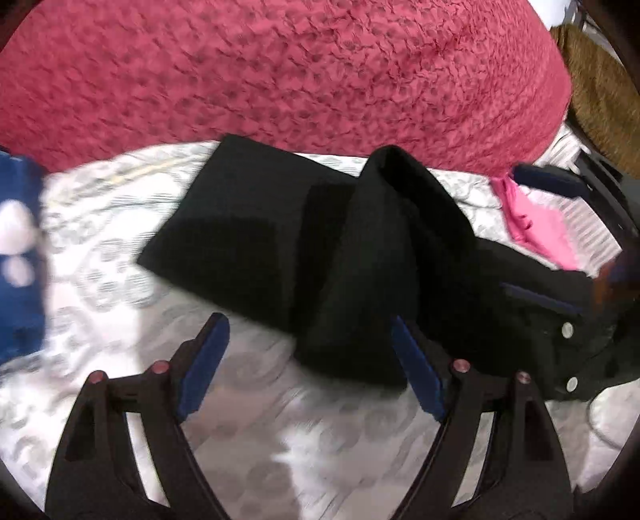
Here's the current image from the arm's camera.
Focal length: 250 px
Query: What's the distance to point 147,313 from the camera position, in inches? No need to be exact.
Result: Looking through the camera, point 147,313 is about 5 inches away.
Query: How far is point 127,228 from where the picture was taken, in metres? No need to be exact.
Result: Measured from the camera, point 127,228 is 0.15 metres away.
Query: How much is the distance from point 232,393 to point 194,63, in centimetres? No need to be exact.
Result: Point 194,63 lies at a distance from point 232,393 of about 26 centimetres.
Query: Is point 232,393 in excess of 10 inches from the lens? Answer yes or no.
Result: no
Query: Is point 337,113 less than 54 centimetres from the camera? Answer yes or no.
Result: yes
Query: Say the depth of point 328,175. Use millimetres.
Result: Point 328,175 has a depth from the camera of 224 millimetres.
